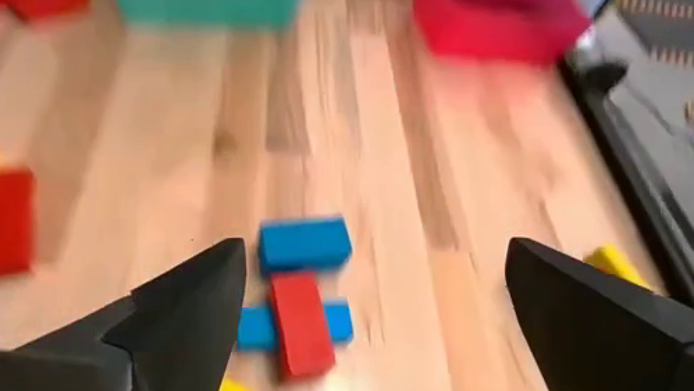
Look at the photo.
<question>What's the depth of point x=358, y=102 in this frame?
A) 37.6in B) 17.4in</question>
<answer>B</answer>
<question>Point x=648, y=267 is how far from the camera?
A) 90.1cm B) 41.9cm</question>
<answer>B</answer>
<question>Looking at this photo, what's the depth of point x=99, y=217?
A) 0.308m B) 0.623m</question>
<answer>A</answer>
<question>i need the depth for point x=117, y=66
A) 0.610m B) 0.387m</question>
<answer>B</answer>
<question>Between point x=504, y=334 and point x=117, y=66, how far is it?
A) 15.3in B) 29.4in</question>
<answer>A</answer>
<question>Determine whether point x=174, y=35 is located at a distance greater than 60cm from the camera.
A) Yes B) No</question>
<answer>B</answer>
